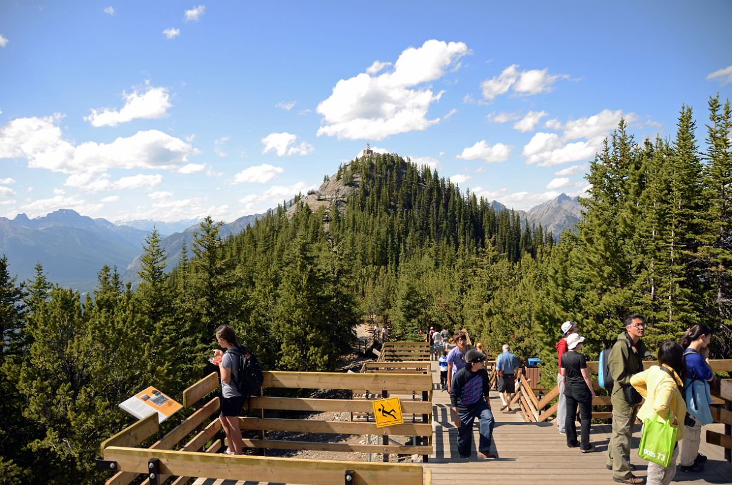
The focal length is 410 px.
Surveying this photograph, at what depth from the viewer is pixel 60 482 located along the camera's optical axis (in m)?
19.5

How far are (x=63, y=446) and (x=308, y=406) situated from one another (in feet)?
62.2

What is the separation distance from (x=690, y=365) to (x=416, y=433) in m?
3.81

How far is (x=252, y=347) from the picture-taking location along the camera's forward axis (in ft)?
95.5

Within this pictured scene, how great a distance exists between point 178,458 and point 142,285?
26.4 metres

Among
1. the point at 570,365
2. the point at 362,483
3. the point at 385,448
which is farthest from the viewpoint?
the point at 570,365

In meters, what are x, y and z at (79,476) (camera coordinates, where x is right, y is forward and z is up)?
(-13.98, 19.92, -11.44)

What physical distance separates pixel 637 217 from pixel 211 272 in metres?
26.8

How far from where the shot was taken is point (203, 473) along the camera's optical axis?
3730 millimetres

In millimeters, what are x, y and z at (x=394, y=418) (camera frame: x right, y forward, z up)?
(379, 5480, -2365)

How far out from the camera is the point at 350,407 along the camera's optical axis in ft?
18.9

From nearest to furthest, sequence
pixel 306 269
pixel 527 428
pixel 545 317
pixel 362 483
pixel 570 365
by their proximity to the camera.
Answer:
1. pixel 362 483
2. pixel 570 365
3. pixel 527 428
4. pixel 545 317
5. pixel 306 269

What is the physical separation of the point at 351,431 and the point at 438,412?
563cm

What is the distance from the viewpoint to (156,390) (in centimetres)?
539

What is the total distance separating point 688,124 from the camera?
2597 cm

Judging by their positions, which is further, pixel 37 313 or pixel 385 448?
pixel 37 313

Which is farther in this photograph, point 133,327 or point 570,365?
point 133,327

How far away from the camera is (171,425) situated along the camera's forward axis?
71.0ft

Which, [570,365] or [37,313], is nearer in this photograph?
[570,365]

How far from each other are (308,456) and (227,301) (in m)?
10.6

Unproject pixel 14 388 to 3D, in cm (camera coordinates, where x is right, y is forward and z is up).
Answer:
(-1797, 2088, -749)

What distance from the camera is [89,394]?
67.8 ft

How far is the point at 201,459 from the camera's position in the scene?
12.4 ft
